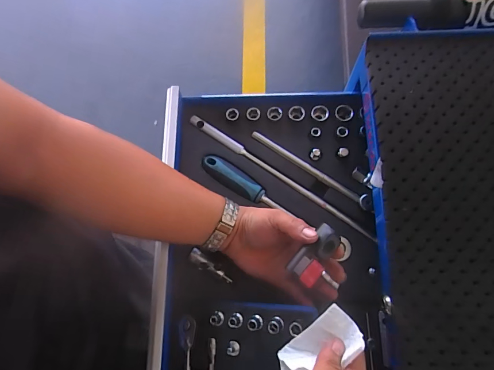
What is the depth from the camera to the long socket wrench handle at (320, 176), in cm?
46.7
